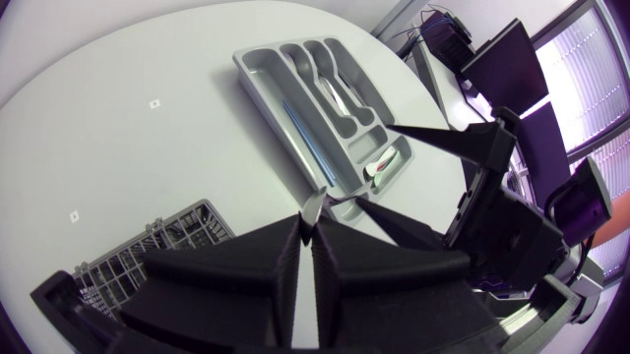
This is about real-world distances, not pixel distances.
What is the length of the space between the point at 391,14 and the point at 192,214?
2.765ft

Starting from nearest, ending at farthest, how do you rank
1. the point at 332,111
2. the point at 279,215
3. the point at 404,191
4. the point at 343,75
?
the point at 279,215 < the point at 332,111 < the point at 404,191 < the point at 343,75

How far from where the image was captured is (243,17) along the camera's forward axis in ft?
1.536

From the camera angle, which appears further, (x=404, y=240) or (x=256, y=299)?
(x=404, y=240)

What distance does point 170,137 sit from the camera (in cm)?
30.5

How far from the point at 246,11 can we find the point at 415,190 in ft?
2.083

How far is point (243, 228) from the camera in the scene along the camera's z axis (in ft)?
1.007

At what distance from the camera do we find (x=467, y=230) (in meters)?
0.125

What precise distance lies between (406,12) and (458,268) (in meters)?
0.846

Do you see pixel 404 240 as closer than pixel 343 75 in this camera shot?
Yes

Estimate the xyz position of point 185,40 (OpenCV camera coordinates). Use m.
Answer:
(-0.255, -0.254, 0.375)

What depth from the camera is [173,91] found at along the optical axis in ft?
1.085

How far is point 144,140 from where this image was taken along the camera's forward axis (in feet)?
0.927

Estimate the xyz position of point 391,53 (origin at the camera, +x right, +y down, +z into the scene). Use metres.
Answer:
(0.317, -0.395, 0.715)

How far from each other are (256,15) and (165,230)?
0.552m

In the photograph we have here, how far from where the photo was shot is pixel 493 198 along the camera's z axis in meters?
0.114

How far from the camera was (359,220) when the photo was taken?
1.177 ft

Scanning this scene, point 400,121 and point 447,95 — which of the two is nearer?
point 400,121

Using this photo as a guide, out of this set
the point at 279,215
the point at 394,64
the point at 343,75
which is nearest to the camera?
the point at 279,215

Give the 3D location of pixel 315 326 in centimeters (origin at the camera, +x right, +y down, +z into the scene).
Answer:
(1.6, 27.1, 28.8)

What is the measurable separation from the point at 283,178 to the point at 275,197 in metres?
0.035

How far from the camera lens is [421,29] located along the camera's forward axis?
980 millimetres

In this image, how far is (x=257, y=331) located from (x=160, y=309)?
2.0cm
